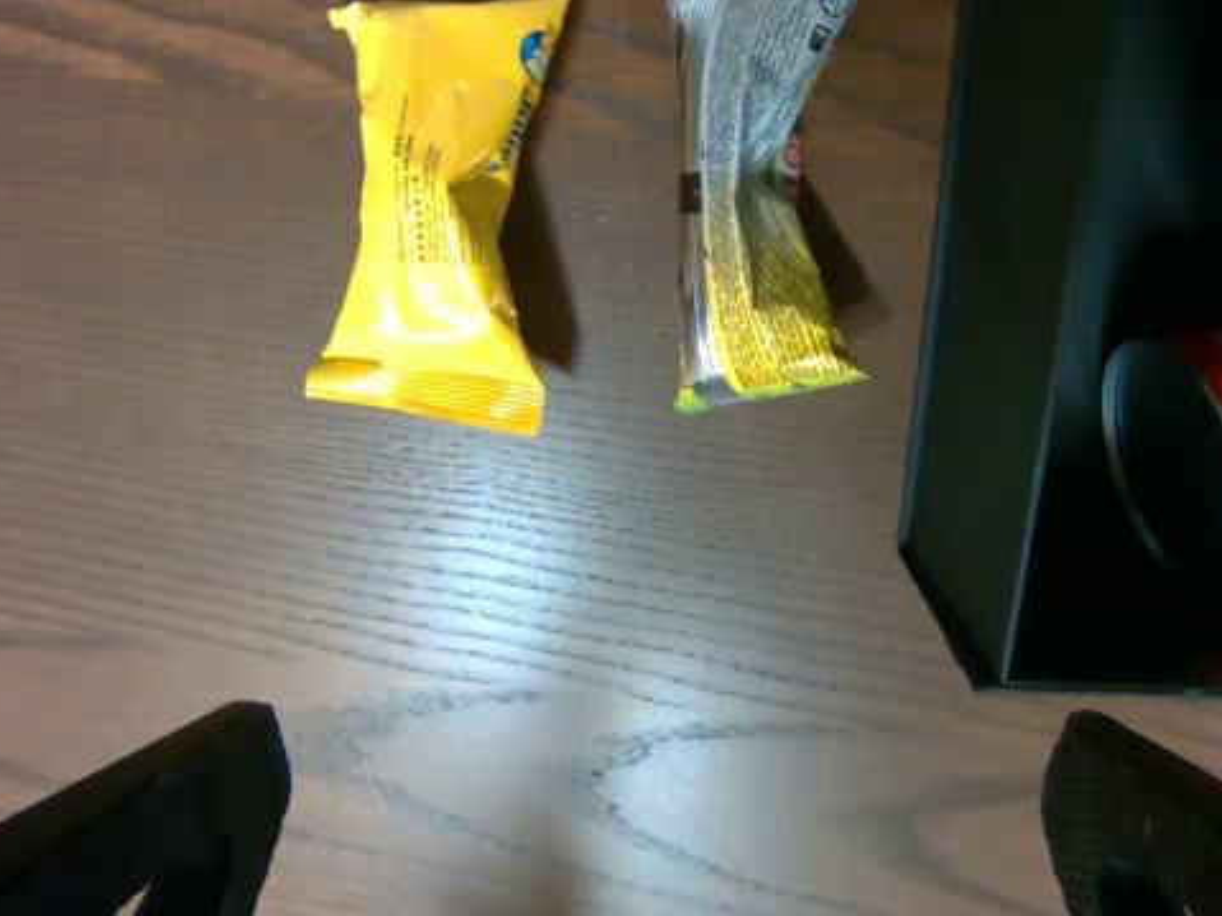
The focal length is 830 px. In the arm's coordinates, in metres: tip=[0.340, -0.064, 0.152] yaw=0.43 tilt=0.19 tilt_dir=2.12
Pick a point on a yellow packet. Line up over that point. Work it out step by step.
Yellow packet: at (424, 355)
Spot straight below the gripper: (670, 428)
Gap right in the picture ≈ -0.065 m
Gap up in the picture ≈ 0.026 m
Picture right, in the arm's axes = (cos(yaw), sin(yaw)) = (cos(0.43), sin(0.43)) = (0.909, 0.417)
Picture up, in the arm's axes = (-sin(yaw), cos(yaw)) = (-0.417, 0.909)
Move = gap right · picture right + gap up · picture up = -0.065 · (0.909, 0.417) + 0.026 · (-0.417, 0.909) = (-0.070, -0.003) m
New position = tip + move = (0.340, -0.064) + (-0.070, -0.003) = (0.270, -0.067) m
Distance to move = √((-0.070)² + (-0.003)²) = 0.070 m
Lined up before the move (within 0.02 m)? 0.070 ≥ 0.02, so no
